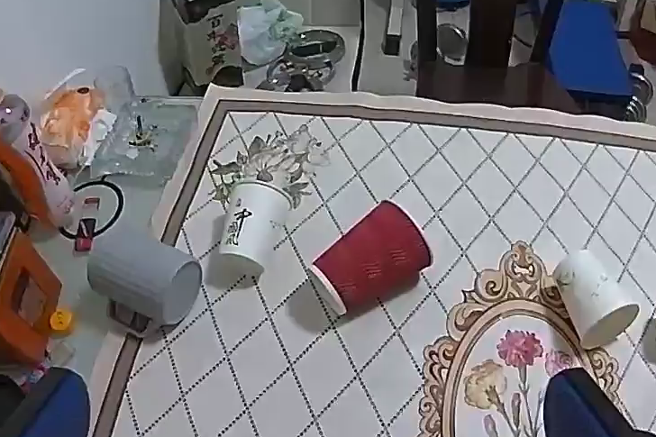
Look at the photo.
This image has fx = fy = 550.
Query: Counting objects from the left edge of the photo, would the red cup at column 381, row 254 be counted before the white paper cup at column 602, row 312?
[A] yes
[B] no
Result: A
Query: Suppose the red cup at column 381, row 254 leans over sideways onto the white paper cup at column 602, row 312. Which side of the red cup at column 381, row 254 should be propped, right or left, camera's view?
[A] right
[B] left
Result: A
